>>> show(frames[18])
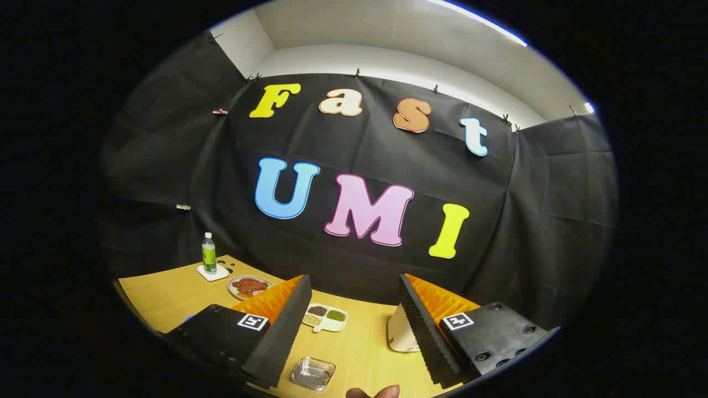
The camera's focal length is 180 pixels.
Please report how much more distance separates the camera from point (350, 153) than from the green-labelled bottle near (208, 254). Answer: 0.289 metres
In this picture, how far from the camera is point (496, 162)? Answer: 0.800 metres
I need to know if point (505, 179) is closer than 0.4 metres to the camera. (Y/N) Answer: N
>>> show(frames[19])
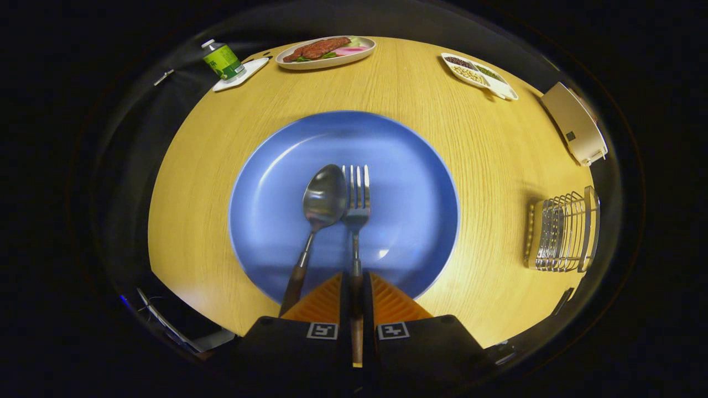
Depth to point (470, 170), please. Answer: 0.173 metres
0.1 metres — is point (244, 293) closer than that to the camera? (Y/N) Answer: N
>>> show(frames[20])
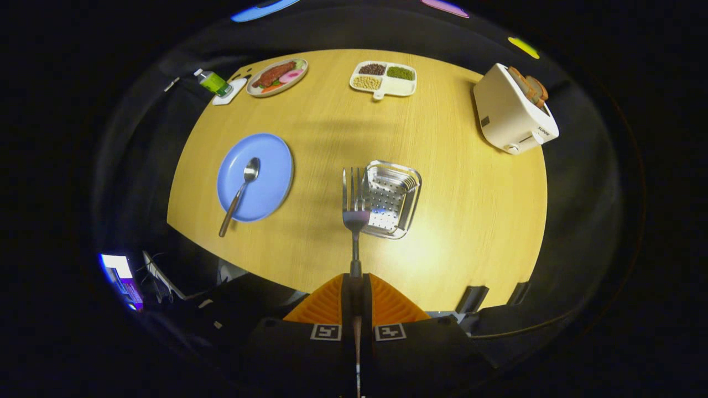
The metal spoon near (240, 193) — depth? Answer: 0.329 metres
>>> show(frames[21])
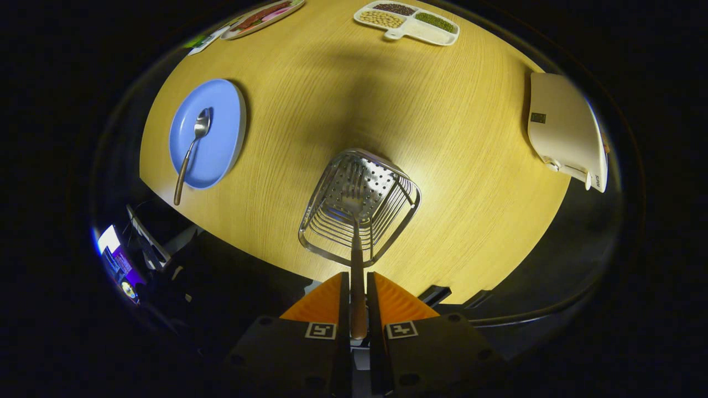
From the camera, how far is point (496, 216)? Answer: 0.235 metres
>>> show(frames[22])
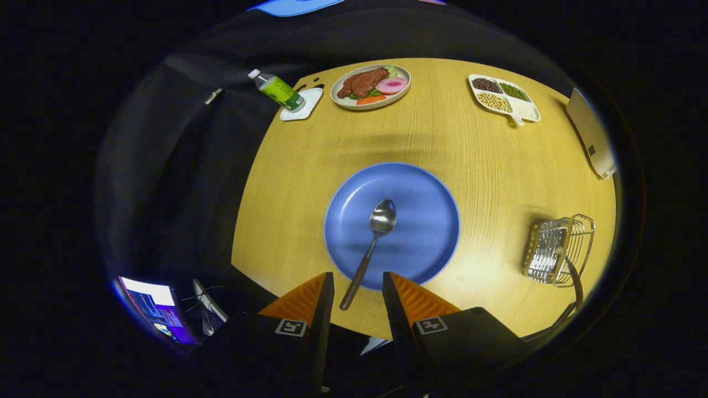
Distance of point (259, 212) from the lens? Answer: 0.413 metres
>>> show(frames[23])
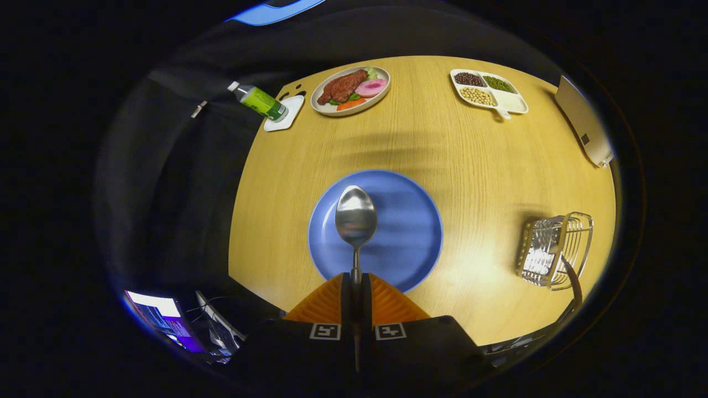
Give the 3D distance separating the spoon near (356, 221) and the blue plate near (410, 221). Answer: 0.131 metres
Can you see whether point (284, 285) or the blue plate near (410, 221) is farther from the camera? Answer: point (284, 285)
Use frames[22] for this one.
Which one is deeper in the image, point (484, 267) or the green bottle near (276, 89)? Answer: the green bottle near (276, 89)
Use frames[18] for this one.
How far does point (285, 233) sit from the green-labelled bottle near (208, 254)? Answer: 0.414 metres
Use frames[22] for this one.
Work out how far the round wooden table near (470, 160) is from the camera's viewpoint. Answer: 0.248 metres
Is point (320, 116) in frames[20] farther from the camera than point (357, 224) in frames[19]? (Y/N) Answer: Y
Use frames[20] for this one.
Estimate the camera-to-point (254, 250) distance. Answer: 0.344 metres
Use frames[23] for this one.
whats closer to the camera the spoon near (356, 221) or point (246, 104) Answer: the spoon near (356, 221)
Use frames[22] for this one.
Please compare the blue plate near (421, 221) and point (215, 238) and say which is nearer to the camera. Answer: the blue plate near (421, 221)
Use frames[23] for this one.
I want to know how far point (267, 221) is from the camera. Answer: 0.381 metres
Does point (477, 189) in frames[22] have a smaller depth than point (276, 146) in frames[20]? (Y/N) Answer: Y
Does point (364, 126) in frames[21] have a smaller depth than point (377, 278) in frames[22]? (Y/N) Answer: Y
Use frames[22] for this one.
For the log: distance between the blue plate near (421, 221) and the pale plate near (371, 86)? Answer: 0.365 metres
